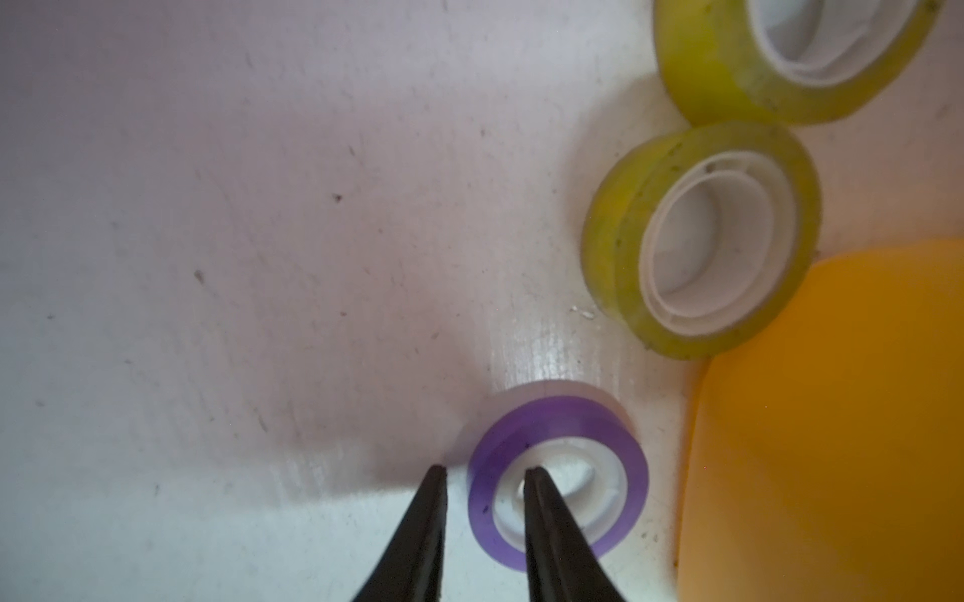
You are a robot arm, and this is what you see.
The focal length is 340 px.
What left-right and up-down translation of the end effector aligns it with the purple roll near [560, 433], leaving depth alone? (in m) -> 0.021 m to the right / 0.016 m up
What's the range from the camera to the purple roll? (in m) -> ~0.090 m
